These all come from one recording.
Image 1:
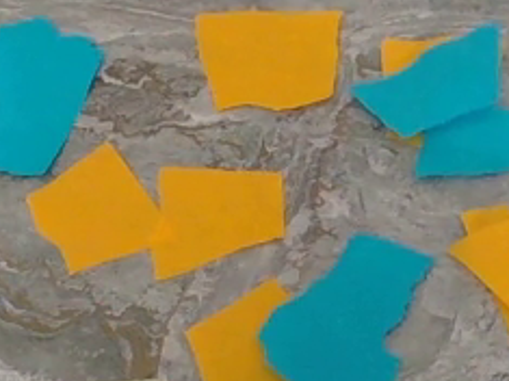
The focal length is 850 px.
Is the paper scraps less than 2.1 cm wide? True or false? False
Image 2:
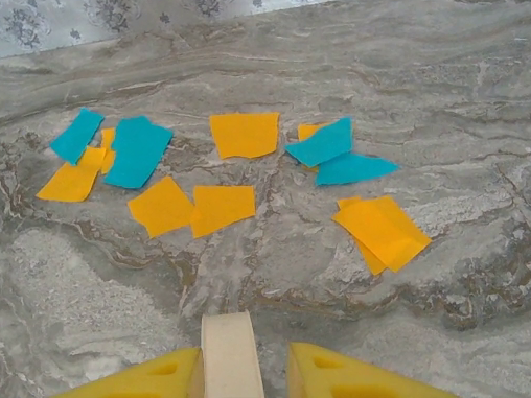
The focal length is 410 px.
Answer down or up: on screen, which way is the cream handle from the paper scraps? down
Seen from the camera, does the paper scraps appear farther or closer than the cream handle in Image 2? farther
